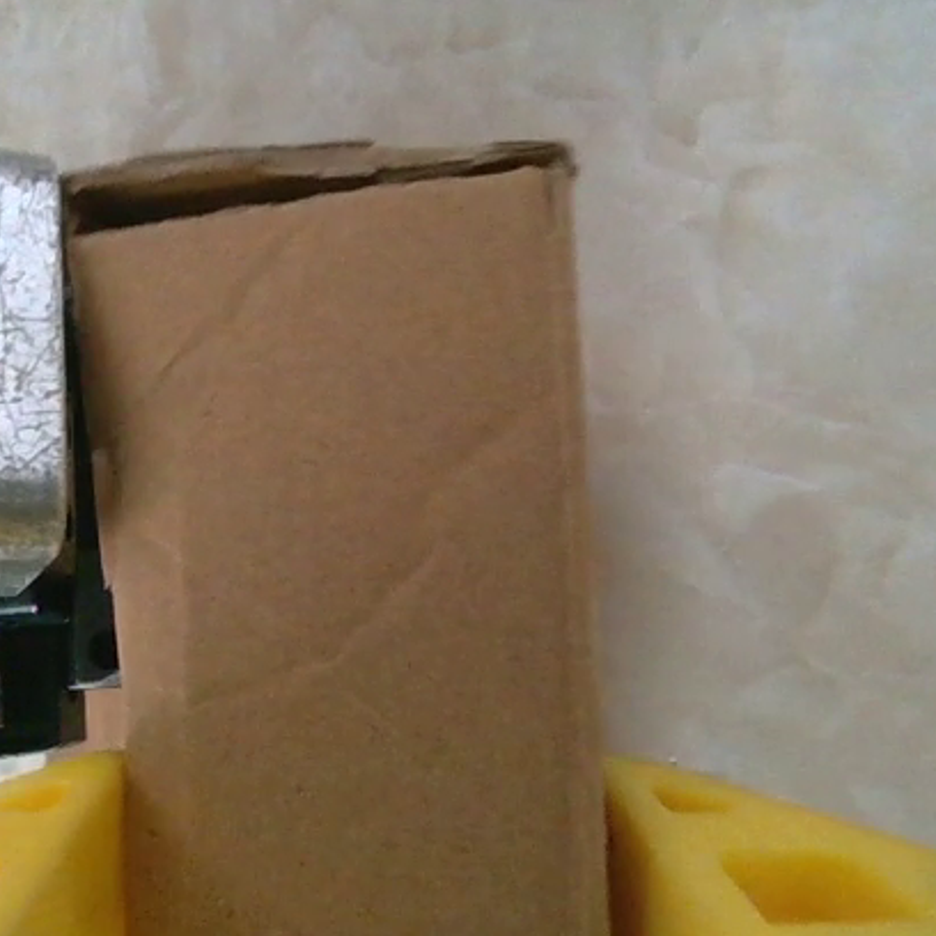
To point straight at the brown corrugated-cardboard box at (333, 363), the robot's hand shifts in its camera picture up.
